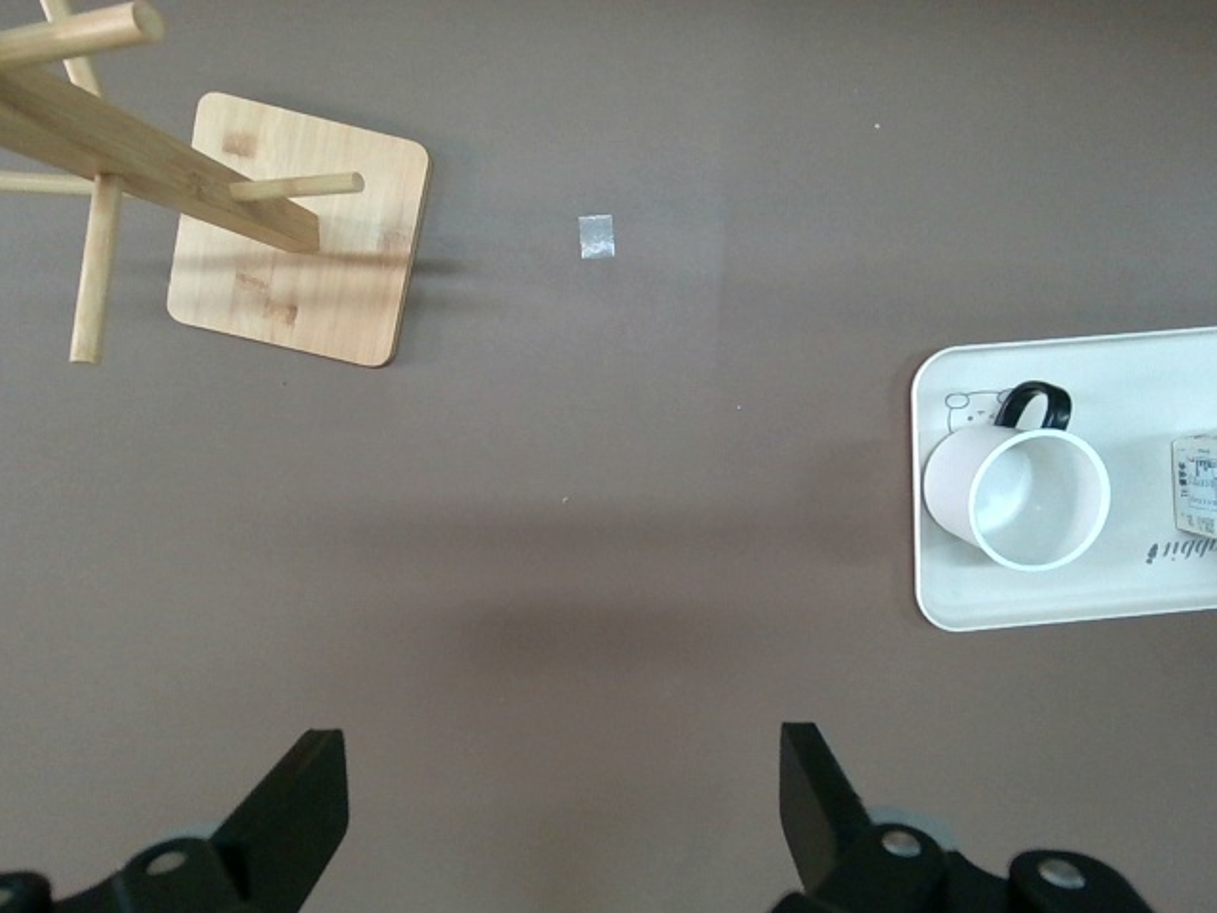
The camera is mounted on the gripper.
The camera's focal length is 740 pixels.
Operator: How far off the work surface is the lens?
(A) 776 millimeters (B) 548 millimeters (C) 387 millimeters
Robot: B
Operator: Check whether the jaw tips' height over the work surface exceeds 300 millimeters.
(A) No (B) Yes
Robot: B
